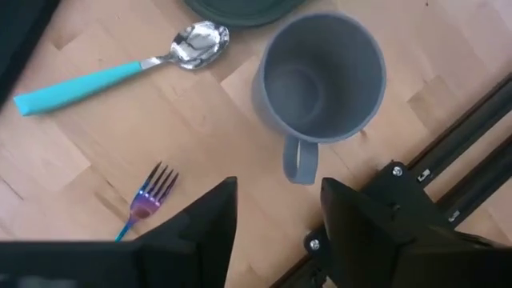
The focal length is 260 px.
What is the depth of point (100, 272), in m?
0.035
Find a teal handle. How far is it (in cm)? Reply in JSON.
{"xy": [36, 102], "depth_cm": 21.6}
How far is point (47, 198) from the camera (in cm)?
23.3
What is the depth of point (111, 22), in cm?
23.3
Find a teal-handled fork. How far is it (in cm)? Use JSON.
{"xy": [154, 191], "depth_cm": 23.8}
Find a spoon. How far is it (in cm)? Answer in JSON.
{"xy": [200, 42], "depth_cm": 23.0}
